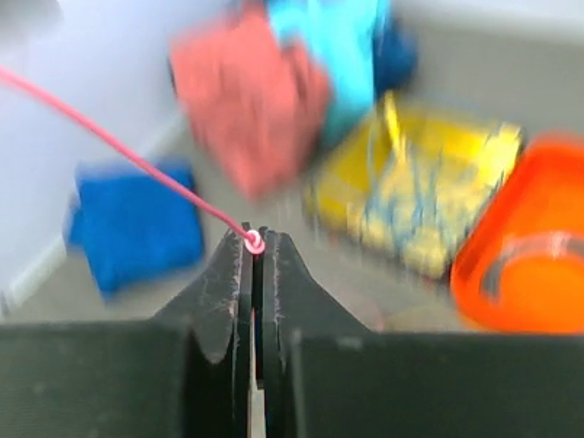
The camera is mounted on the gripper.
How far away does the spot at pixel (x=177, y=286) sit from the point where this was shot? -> Looks like 0.638 m.
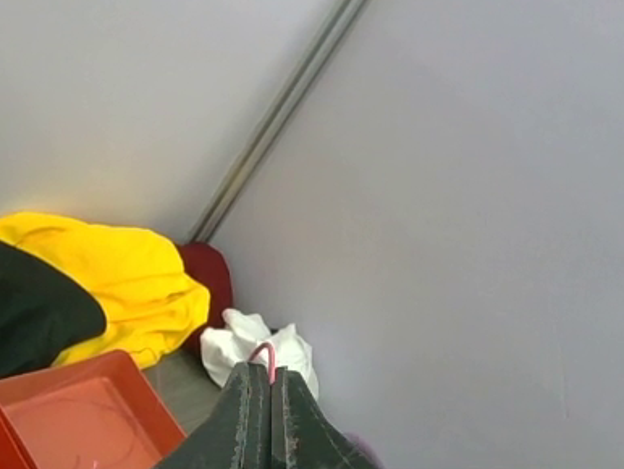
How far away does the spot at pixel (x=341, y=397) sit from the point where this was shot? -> Looks like 0.967 m.
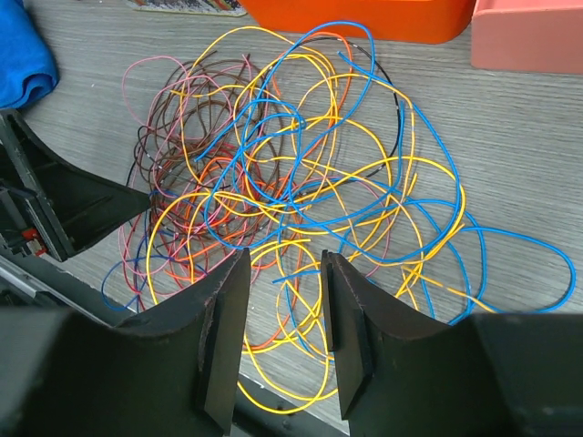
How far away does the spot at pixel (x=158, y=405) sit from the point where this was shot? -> Looks like 0.058 m.
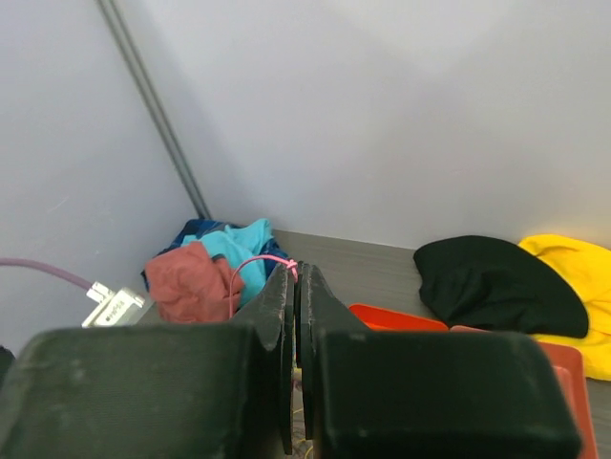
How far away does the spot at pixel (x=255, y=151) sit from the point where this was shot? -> Looks like 0.867 m.
